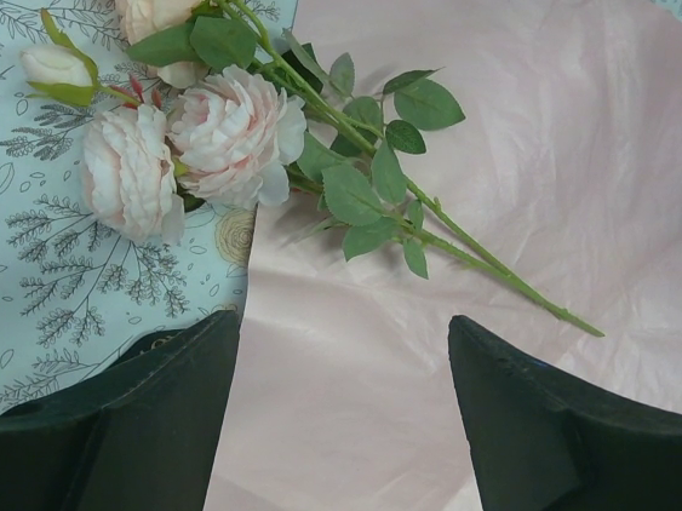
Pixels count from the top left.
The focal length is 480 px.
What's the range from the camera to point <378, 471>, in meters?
0.365 meters
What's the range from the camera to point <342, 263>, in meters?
0.334 meters
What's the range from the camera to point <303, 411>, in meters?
0.336 meters
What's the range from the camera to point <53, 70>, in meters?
0.220 meters
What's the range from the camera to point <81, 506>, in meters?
0.063 meters
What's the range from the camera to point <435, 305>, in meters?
0.368 meters
